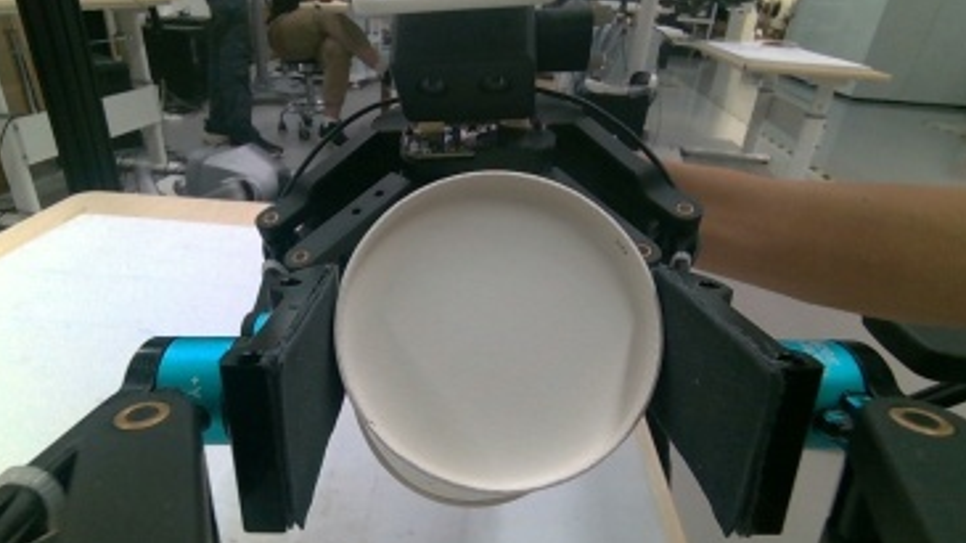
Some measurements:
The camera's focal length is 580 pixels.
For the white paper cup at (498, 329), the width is 5.1 cm.
